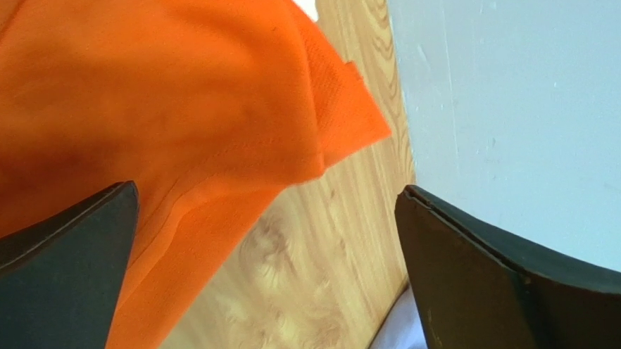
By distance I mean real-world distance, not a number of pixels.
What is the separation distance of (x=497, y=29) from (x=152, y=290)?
0.222 meters

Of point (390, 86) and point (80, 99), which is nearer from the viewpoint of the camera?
point (80, 99)

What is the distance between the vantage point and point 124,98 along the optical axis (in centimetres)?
14.6

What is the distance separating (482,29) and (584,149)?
94 mm

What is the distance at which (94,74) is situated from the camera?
13.5 cm

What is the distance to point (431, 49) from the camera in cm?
28.6

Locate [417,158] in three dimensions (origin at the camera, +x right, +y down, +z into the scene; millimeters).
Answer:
(84, -13, 369)

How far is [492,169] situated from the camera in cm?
33.1

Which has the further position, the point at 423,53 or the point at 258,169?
the point at 423,53

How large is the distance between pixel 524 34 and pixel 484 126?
0.242 feet

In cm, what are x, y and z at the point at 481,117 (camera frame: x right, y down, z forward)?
(11.0, -3.7, 30.4)

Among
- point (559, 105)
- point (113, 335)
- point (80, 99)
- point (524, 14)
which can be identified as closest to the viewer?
point (80, 99)

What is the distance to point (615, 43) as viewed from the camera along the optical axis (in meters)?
0.228

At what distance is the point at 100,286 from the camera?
0.384ft

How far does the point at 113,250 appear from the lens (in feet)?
0.414

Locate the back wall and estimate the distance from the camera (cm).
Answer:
(563, 48), 24.2 cm

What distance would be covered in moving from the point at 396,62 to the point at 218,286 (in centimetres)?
18.6

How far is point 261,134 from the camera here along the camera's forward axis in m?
0.189
